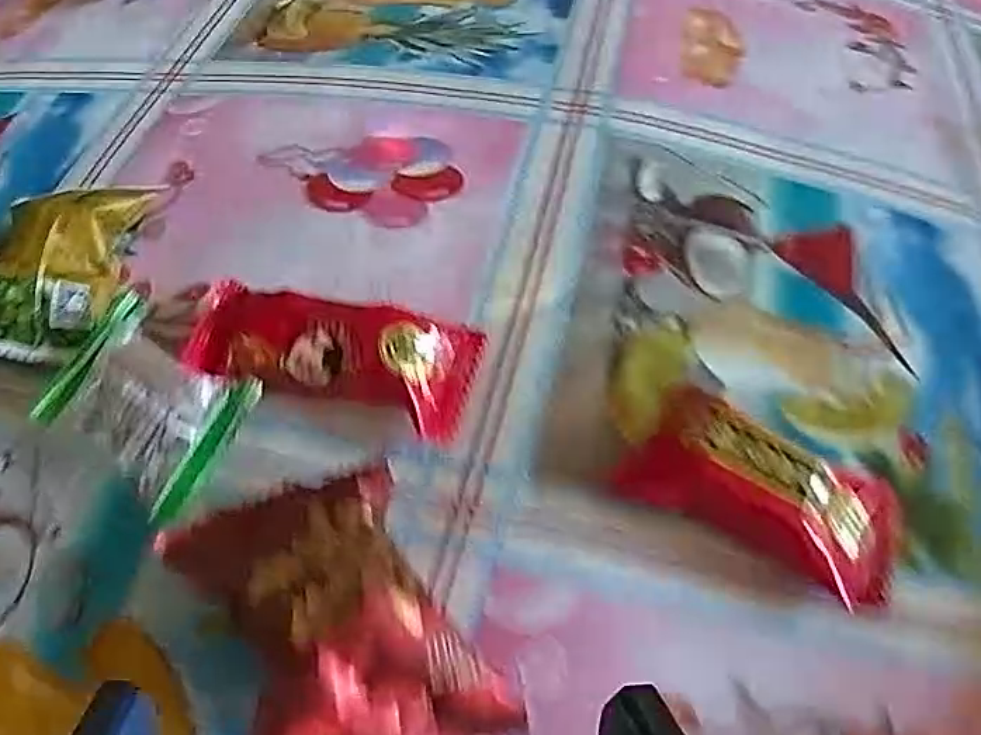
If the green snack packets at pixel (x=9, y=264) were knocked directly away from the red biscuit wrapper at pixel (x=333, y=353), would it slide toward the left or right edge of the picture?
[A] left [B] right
A
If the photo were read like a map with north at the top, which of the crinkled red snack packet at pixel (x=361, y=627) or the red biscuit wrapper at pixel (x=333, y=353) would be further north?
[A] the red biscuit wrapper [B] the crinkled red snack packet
A
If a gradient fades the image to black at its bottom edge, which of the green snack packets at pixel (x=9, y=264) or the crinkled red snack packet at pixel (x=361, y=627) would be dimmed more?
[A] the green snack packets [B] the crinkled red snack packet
B
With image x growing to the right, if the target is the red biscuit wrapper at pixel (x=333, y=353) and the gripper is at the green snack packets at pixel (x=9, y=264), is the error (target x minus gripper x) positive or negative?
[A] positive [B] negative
A
